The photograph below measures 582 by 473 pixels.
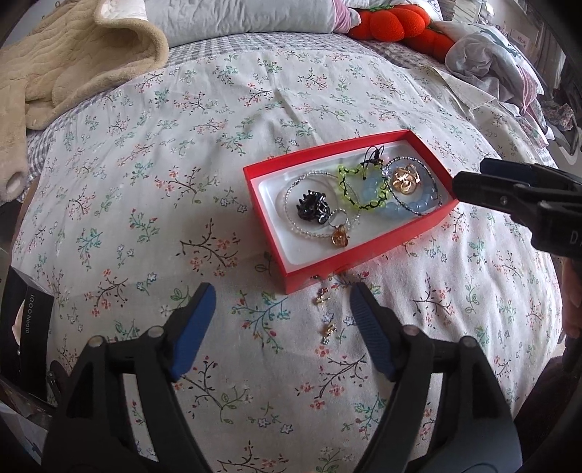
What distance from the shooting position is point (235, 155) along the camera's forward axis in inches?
9.24

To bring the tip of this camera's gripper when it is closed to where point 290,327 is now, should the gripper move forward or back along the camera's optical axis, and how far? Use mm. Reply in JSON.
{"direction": "forward", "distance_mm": 34}

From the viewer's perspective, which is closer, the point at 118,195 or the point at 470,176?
the point at 470,176

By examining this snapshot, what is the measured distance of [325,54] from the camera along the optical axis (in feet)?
1.139

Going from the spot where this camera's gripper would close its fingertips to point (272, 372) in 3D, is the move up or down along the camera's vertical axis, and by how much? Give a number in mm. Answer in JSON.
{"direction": "down", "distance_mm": 74}

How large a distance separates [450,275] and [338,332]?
130 millimetres

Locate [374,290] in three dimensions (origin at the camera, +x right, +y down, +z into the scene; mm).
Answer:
(78, 52, 172)

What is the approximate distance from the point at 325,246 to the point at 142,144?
0.295 m

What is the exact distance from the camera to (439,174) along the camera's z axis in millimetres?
172

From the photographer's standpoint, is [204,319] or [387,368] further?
[204,319]

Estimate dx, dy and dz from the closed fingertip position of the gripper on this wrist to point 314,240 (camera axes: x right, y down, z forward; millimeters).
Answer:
(24, -27, 30)

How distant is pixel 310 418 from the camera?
0.406 ft

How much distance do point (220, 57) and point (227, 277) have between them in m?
0.396

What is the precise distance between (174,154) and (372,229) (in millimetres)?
242

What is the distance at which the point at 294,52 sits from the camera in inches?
13.41

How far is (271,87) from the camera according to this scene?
13.23 inches

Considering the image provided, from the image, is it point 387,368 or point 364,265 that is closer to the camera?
point 387,368

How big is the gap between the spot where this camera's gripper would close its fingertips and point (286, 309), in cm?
5.0

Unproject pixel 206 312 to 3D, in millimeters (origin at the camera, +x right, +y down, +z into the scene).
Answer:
(-36, 40, 98)

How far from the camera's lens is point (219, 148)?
0.798ft

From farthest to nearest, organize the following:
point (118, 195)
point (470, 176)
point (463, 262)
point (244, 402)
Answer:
point (118, 195) > point (463, 262) > point (244, 402) > point (470, 176)

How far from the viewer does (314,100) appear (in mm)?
315

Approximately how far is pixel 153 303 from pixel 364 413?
200 mm

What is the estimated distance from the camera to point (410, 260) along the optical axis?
181 millimetres

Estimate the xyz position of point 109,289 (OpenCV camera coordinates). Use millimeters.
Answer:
(-165, 58, 164)

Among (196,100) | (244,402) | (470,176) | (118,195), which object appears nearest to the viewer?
(470,176)

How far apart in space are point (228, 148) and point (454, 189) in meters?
0.225
